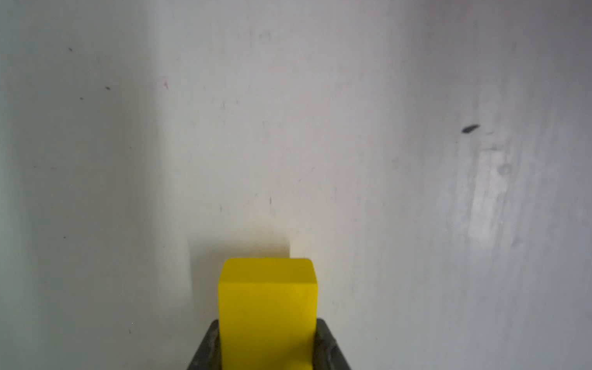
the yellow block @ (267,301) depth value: 0.08 metres
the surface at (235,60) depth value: 0.09 metres
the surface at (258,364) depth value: 0.08 metres
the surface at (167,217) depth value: 0.10 metres
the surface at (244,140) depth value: 0.09 metres
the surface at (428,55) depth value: 0.08 metres
